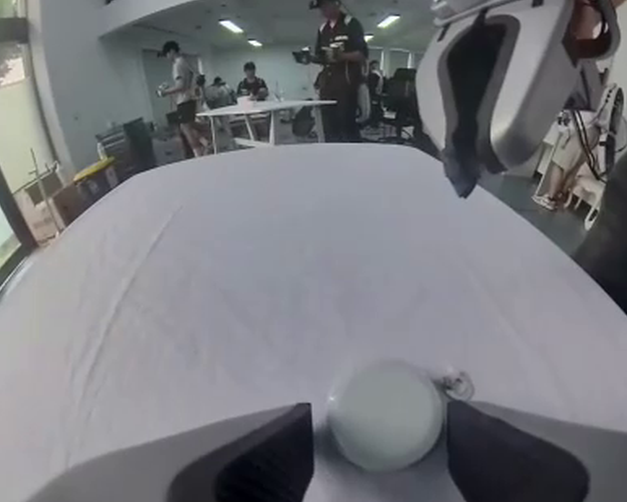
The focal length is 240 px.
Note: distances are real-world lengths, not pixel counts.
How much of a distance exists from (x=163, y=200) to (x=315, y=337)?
322 millimetres

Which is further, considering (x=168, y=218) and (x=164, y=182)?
(x=164, y=182)

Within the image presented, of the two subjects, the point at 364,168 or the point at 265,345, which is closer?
the point at 265,345

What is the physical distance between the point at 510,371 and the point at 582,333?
8.0 centimetres

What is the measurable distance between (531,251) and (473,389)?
0.176m

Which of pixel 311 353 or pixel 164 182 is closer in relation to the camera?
pixel 311 353

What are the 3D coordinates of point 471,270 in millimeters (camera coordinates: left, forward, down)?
(-123, 165, 13)

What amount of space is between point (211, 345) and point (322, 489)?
9.8 cm

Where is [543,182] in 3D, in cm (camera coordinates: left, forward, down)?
(-239.7, 189.3, -86.1)

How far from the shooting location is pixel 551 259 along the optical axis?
0.545ft

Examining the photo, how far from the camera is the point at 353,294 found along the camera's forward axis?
6.22 inches

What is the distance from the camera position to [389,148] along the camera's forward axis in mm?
487

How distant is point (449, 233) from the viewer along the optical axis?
0.211 m

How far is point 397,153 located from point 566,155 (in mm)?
2602

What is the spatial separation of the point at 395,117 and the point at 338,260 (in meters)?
3.620

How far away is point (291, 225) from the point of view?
0.241m

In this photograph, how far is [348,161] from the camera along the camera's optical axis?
16.08 inches

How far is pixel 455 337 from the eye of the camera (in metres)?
0.119

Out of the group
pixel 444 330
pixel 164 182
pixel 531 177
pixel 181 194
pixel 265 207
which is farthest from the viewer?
pixel 531 177

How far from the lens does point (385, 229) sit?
221 millimetres

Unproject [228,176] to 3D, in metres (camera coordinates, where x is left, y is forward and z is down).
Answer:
(0.134, 0.389, -0.116)

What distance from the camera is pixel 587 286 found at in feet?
0.429

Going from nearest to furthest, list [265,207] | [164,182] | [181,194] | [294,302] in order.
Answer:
[294,302] < [265,207] < [181,194] < [164,182]
